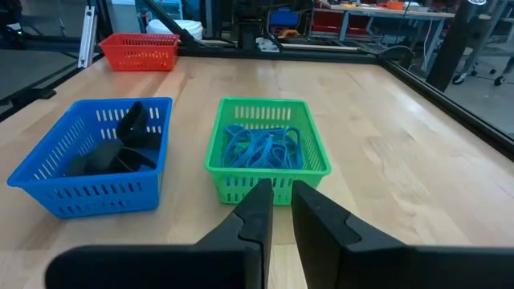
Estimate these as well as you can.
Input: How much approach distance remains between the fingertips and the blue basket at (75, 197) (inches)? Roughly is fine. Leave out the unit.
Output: 4
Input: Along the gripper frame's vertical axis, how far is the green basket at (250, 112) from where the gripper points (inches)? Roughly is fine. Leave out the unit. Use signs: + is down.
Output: 1
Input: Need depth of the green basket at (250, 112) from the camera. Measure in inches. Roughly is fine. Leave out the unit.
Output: 14
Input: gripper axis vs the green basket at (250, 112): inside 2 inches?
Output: Yes
